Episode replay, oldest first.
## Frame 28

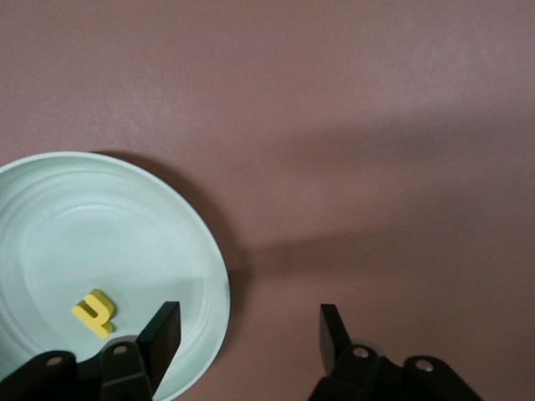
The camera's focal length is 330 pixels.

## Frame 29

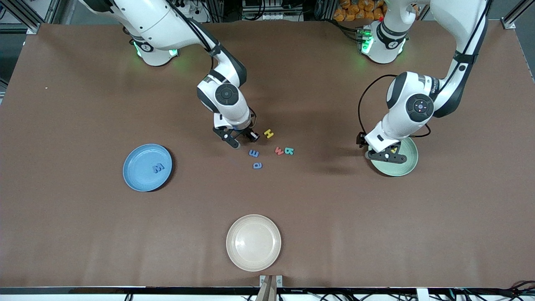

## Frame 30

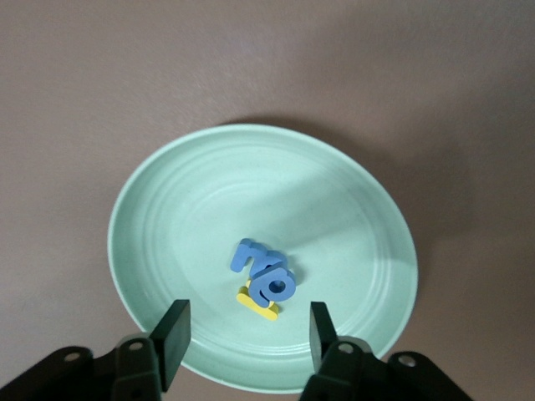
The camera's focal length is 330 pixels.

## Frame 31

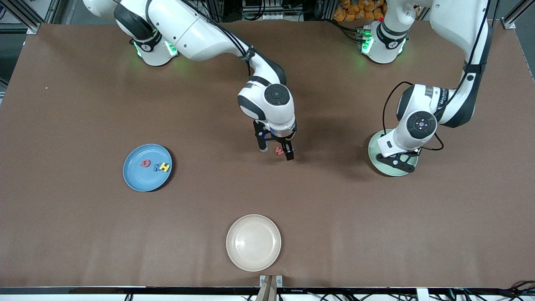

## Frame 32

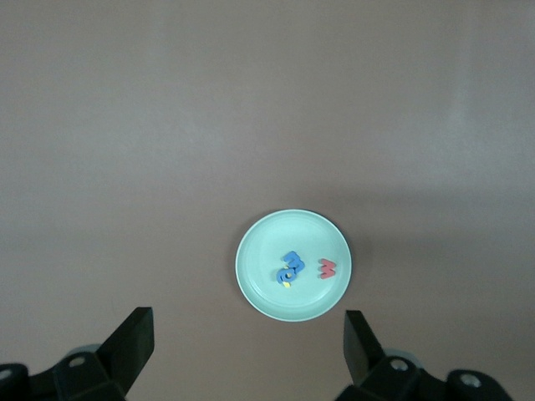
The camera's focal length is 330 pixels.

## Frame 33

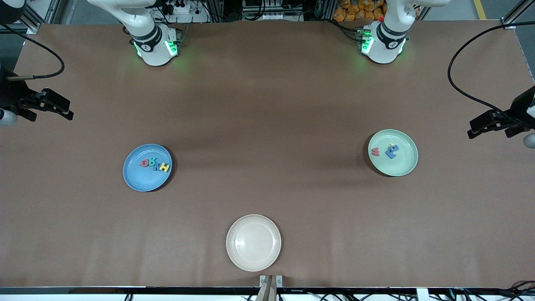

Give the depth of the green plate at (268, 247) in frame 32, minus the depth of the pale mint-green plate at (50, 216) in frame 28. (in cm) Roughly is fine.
34

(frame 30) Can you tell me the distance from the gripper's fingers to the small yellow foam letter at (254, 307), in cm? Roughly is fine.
7

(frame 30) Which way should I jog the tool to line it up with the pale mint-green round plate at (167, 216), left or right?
left

